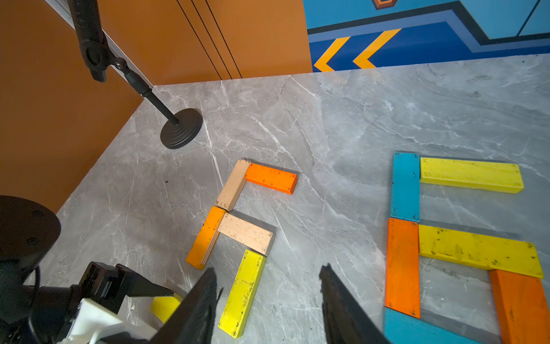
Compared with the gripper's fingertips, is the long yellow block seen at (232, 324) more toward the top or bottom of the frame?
Bottom.
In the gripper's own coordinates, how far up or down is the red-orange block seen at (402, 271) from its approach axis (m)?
Down: 0.097 m.
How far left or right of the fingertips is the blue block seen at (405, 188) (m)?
Right: 0.172 m.
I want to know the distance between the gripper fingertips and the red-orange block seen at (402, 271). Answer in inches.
7.4 in.
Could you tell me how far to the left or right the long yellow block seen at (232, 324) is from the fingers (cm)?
Left: 4.6 cm.
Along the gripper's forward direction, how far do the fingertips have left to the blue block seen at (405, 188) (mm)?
147 mm.
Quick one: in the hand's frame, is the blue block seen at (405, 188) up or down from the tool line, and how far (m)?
Down: 0.043 m.
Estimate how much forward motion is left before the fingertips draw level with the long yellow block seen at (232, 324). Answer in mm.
68 mm.
